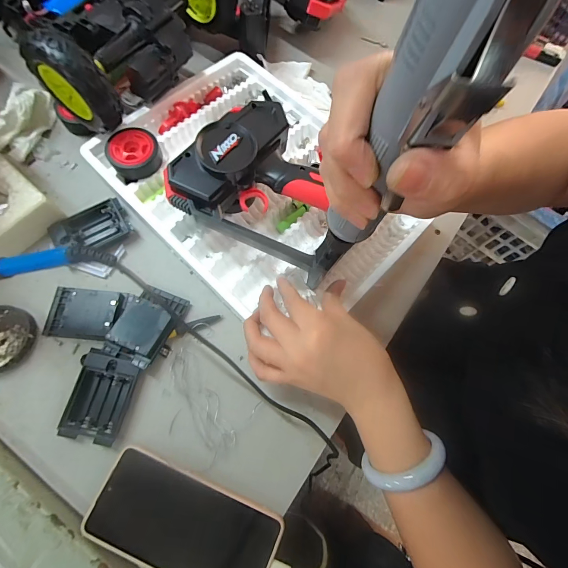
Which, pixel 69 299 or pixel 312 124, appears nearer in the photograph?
pixel 69 299

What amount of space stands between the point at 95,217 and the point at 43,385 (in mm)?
189

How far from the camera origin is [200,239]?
0.354m

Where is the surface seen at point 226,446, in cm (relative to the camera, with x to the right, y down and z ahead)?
(-5.6, 15.8, 30.7)

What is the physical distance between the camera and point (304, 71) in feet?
1.565

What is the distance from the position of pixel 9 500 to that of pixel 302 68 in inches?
23.63

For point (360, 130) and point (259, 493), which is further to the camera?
point (259, 493)

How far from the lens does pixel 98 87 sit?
0.313 meters

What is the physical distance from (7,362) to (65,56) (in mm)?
289

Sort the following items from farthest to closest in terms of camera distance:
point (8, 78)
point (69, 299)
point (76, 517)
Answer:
point (8, 78)
point (69, 299)
point (76, 517)

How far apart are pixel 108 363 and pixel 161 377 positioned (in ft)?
0.170

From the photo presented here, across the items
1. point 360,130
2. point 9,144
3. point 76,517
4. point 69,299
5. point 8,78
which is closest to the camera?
point 360,130

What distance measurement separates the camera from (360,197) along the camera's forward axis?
0.529ft

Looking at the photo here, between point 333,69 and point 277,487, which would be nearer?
point 277,487

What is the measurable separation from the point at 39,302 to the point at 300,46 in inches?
20.05

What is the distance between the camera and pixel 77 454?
292mm

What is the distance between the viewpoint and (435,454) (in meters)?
0.254

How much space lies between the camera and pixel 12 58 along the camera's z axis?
460 mm

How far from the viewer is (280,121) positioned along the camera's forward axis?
1.075 feet

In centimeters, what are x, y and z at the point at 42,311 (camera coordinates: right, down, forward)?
(-25.8, 3.0, 34.3)

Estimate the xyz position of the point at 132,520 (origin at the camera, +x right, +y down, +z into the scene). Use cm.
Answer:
(-15.4, 24.1, 31.9)

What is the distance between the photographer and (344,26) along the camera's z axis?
0.528 meters

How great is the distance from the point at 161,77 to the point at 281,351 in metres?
0.334
